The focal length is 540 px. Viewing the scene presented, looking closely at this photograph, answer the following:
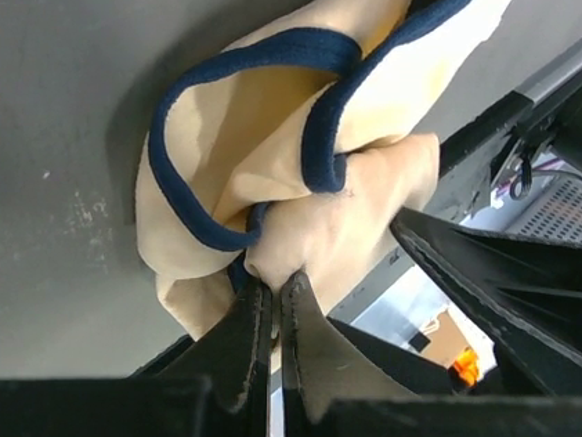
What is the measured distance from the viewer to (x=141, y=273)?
146 mm

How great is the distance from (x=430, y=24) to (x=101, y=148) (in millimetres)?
72

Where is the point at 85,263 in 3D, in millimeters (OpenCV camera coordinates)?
(-48, 11, 125)

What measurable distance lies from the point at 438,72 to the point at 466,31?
0.042ft

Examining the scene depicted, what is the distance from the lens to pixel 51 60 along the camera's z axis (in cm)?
8.3

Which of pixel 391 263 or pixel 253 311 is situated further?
pixel 391 263

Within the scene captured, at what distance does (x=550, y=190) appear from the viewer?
816 millimetres

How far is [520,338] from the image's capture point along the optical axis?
15.6 cm

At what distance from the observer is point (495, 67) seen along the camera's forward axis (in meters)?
0.266

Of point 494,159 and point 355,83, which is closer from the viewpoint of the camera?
point 355,83

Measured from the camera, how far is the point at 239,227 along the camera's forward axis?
5.36 inches

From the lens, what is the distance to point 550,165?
1.828ft

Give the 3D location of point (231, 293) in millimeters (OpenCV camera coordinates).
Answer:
(-16, 21, 147)

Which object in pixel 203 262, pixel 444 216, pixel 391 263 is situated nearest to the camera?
pixel 203 262

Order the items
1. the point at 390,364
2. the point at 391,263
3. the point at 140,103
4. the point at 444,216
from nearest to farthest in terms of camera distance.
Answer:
the point at 140,103
the point at 390,364
the point at 391,263
the point at 444,216

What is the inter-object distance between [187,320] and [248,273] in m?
0.025

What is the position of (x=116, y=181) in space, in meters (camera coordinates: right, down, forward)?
(-0.037, -0.008, 0.114)

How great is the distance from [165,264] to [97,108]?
0.050 meters

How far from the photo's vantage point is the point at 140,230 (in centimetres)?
12.7

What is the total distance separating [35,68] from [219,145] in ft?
0.165

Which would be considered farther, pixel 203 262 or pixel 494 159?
pixel 494 159

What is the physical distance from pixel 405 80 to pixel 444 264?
5.7 cm

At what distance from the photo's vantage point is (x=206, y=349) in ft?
0.299
